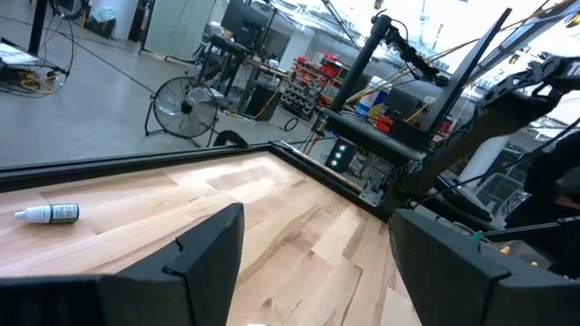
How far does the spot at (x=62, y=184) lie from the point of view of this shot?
approx. 37 centimetres
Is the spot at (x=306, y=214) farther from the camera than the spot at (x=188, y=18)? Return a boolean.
false
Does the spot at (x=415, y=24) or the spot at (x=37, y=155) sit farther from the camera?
the spot at (x=415, y=24)
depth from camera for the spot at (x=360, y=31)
approx. 441 centimetres
